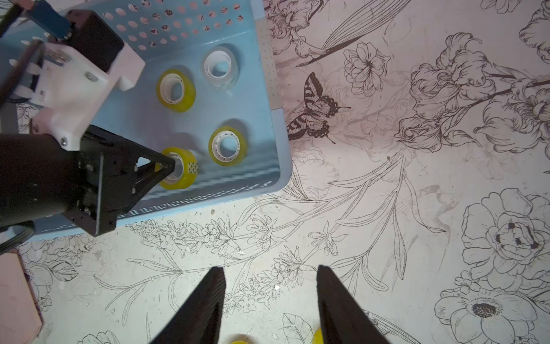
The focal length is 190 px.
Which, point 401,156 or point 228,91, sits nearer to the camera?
point 401,156

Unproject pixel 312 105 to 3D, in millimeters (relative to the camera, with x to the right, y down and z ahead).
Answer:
(54, -77, 248)

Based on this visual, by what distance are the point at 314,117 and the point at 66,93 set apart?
22.7 centimetres

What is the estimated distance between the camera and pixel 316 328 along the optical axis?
23.5 centimetres

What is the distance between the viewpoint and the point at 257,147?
0.252m

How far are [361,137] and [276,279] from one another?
0.648 feet

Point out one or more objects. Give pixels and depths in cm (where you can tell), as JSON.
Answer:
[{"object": "colourless roll", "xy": [233, 74], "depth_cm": 24.8}, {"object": "table roll", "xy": [239, 342]}]

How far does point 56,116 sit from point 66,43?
47mm

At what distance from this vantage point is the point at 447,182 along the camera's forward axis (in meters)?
0.226

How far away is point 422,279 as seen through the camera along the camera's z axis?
224 mm

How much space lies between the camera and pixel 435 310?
22.1 centimetres

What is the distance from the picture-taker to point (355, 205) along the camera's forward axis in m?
0.237

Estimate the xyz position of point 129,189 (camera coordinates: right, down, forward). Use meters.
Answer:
(-0.114, 0.015, 0.156)

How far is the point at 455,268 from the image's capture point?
0.724 ft

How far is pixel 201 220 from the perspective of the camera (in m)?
0.259

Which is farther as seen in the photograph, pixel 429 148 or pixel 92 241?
pixel 92 241

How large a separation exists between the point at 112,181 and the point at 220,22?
212 mm

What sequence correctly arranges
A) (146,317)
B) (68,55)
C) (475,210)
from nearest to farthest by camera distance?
(68,55), (475,210), (146,317)
